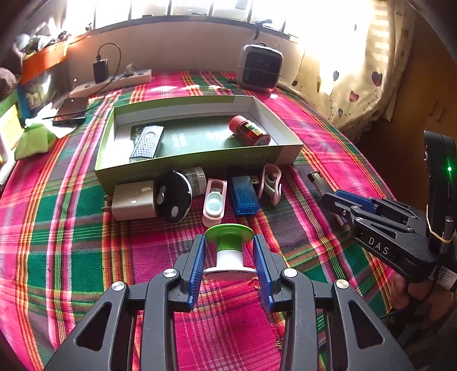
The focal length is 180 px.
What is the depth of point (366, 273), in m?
0.14
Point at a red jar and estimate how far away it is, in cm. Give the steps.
Position in the image: (248, 131)
Edge pixels: (241, 143), (255, 124)
Span in pixels = sqrt((255 - 241)^2 + (143 - 124)^2) = 24 px
Actual span ≈ 3.1 cm
Depth = focal length * actual span / span in pixels = 180 * 3.1 / 24 = 23.2 cm
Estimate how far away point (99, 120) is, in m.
0.23
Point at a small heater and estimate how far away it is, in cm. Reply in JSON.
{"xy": [261, 68], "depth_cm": 37.7}
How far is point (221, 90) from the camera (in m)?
0.38
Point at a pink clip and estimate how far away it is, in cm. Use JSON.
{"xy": [270, 183], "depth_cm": 18.7}
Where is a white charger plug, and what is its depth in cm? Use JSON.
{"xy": [133, 201], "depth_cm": 13.5}
